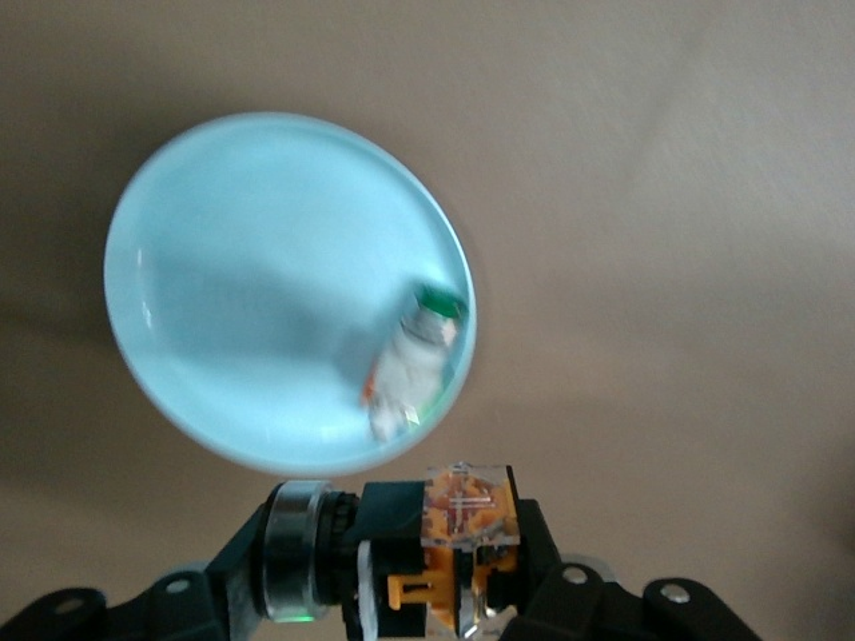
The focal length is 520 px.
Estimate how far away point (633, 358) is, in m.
0.28
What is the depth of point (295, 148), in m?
0.24
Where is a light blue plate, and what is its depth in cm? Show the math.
Position in the image: (274, 243)
Edge pixels: (106, 294), (473, 294)
Size in pixels = 473 - 106 = 367 px
Actual size ≈ 18.5 cm
Depth = focal length · actual size / size in pixels = 520 · 18.5 / 367 = 26.2 cm
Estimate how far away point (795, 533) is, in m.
0.31
